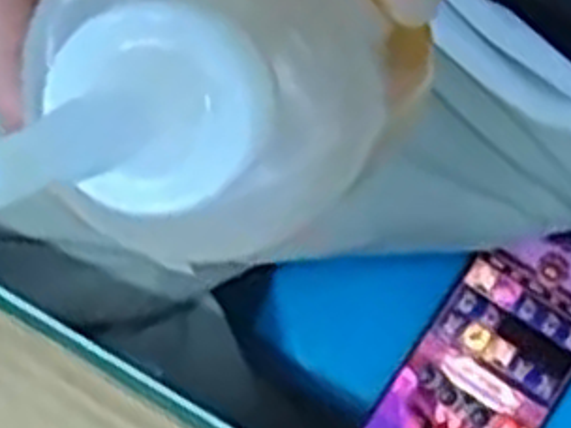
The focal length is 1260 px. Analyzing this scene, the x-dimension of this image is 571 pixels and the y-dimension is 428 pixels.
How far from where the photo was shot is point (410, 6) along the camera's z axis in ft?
0.760

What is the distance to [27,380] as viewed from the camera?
36.5 centimetres

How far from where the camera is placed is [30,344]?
368 mm

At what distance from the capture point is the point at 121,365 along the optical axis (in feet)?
1.219

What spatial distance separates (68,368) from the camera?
36.6 centimetres

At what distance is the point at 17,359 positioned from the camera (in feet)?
1.204
